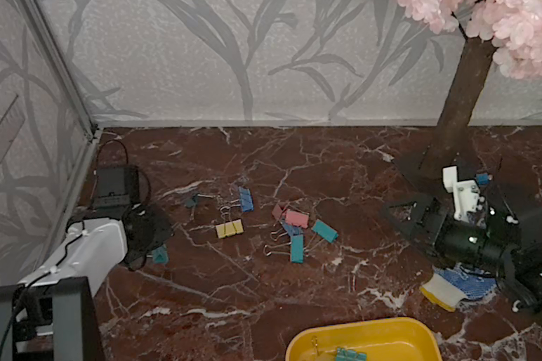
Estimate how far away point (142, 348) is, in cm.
89.3
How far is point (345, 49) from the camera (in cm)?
112.3
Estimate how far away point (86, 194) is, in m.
1.116
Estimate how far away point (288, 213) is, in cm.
103.4
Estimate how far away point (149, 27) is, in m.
1.072
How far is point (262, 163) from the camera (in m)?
1.159
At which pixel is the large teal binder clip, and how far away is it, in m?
(319, 227), 1.043 m
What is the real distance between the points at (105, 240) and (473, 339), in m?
0.637
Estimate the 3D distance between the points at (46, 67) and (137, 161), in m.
0.270
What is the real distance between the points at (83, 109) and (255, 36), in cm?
44.9
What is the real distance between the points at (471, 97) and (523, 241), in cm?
38.5
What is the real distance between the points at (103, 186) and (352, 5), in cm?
59.7
